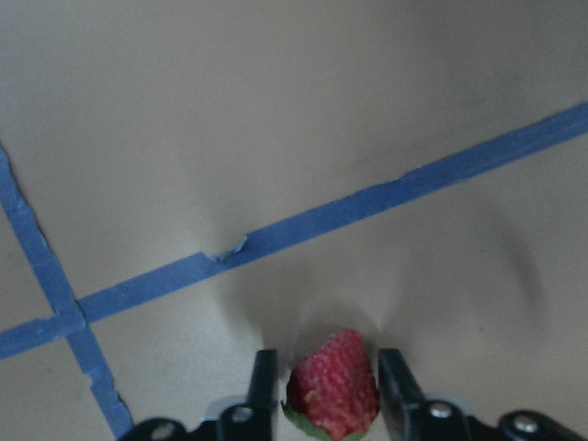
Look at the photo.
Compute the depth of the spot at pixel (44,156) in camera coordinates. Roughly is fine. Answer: Estimated at 6 in.
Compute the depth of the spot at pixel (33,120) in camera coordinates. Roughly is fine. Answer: Estimated at 6 in.
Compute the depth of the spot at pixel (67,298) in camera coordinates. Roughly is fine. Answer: Estimated at 6 in.
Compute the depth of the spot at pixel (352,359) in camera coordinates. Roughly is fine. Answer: Estimated at 6 in.
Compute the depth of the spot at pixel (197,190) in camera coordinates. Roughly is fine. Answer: Estimated at 6 in.
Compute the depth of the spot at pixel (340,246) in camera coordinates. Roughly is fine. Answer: Estimated at 6 in.
